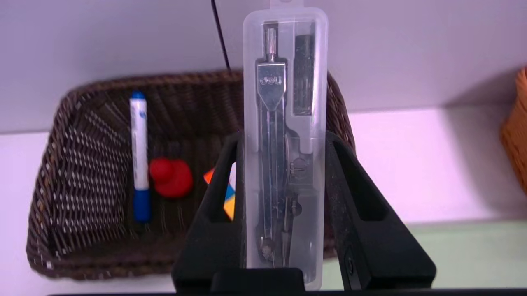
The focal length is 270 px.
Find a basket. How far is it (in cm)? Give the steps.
Location: (88, 241)
Endpoints: (134, 77), (134, 275)
Apparent span = 275 − 77 = 198 px
True span ≈ 19.9 cm
Distance = focal length × true span ÷ apparent span = 270 × 19.9 ÷ 198 = 27.1 cm
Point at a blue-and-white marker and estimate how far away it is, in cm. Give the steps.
Location: (138, 102)
Endpoints: (137, 91), (142, 222)
Apparent span = √((142 − 137)² + (222 − 91)²) = 131 px
True span ≈ 14.7 cm
Distance = focal length × true span ÷ apparent span = 270 × 14.7 ÷ 131 = 30.3 cm
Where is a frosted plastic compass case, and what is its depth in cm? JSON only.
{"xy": [284, 32], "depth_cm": 10.8}
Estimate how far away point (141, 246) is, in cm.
26.5
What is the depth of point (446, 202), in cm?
32.9
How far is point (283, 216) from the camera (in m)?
0.120
